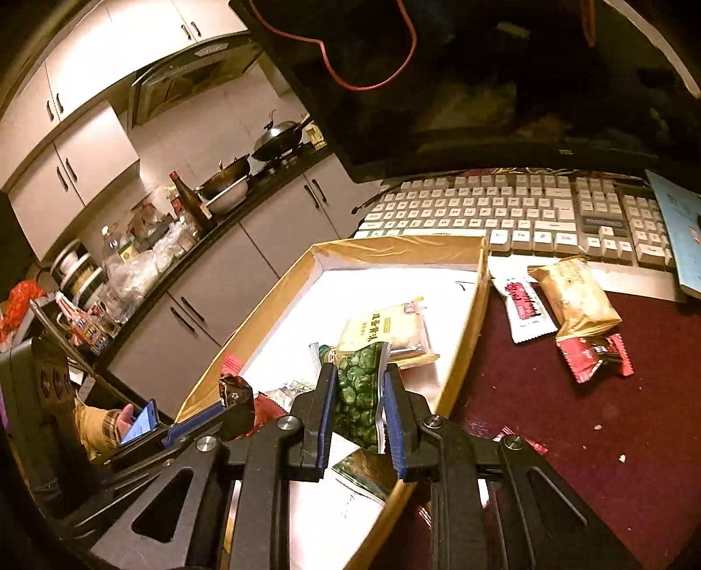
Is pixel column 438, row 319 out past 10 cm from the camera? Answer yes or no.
yes
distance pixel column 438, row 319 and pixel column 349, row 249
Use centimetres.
around 14.5 cm
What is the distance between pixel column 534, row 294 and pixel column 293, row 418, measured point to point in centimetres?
around 20.9 cm
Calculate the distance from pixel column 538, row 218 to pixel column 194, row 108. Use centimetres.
around 171.9 cm
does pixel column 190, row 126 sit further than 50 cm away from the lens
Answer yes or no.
yes
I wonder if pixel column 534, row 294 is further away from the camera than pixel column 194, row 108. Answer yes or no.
no
